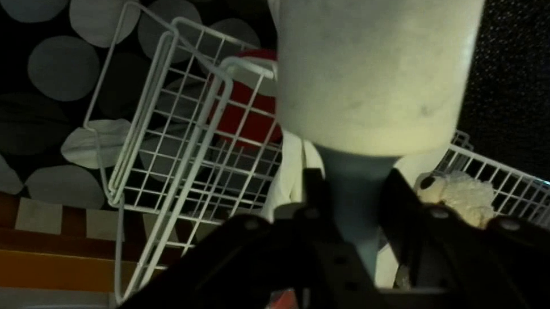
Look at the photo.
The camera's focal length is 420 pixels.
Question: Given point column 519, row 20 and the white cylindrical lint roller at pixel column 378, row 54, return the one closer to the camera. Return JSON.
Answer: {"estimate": "white cylindrical lint roller at pixel column 378, row 54"}

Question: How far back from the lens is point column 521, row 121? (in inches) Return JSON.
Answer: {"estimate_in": 32.0}

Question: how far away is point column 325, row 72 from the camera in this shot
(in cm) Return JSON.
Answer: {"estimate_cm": 12.5}

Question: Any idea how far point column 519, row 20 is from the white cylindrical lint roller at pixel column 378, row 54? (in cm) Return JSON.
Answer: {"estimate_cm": 71.2}

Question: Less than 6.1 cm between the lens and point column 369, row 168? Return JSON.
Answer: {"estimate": false}

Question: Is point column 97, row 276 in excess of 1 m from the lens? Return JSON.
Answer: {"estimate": false}

